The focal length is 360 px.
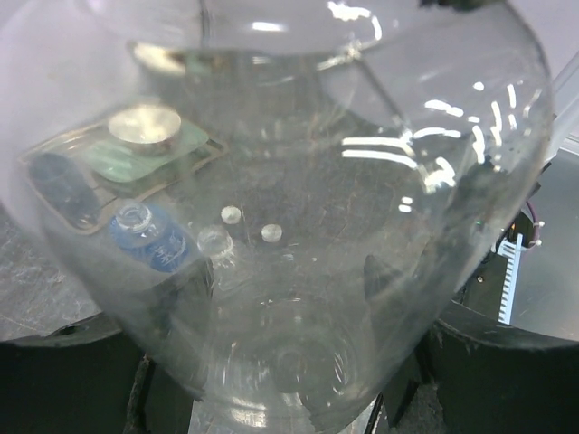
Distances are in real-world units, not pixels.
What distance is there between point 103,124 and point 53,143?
0.227ft

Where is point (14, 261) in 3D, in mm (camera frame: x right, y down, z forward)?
(-387, 59, 483)

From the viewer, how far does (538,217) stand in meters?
0.608

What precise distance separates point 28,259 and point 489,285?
25.94 inches

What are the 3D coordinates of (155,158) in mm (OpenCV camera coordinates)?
(-183, -79, 464)

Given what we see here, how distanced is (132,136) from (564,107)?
1.750ft

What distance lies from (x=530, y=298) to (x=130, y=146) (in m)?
0.605

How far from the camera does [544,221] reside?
60.2 cm

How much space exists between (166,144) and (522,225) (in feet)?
1.888

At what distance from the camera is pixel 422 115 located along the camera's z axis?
570mm

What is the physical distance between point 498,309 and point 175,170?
0.485 metres

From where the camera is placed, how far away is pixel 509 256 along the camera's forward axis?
0.552 meters

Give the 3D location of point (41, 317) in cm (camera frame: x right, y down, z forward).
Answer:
(-32.1, 12.6, 44.4)

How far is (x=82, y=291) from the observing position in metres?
0.467

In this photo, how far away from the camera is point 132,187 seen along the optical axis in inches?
17.90

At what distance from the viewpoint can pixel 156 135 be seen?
47.0cm

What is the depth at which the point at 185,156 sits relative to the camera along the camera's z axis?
0.468 meters

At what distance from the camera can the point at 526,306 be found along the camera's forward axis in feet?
1.669
